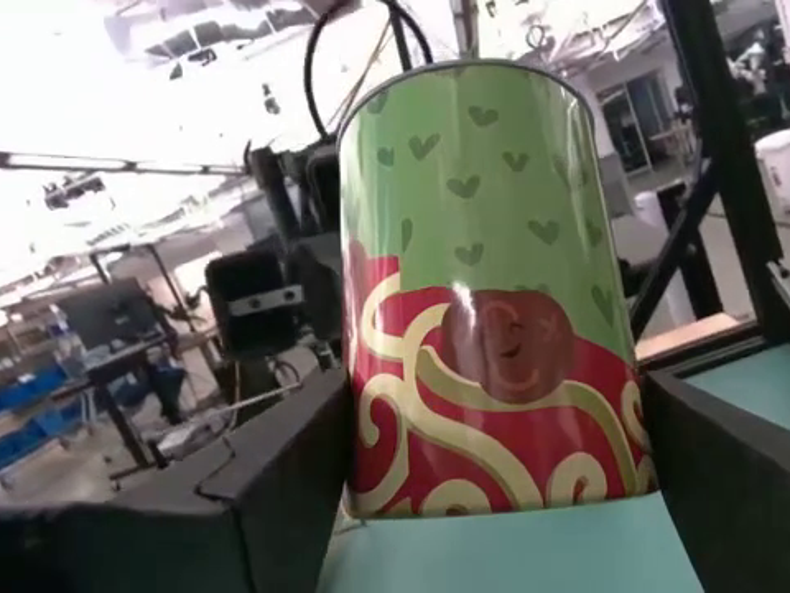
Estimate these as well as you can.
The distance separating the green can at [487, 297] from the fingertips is 2.8 cm.
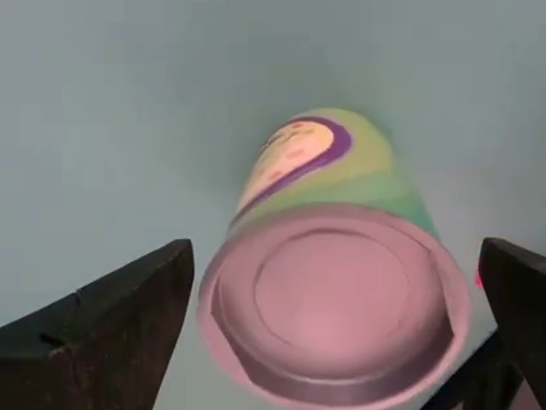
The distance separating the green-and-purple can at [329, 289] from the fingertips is 0.9 cm.
